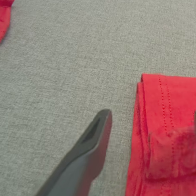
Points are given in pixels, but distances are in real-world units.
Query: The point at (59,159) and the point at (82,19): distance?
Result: 15.8 cm.
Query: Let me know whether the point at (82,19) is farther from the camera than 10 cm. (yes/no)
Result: Yes.
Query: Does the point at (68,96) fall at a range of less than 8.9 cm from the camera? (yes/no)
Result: No.
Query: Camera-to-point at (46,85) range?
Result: 17.3 cm.
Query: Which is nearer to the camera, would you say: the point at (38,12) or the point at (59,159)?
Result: The point at (59,159).
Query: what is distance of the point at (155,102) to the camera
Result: 13.7 cm.
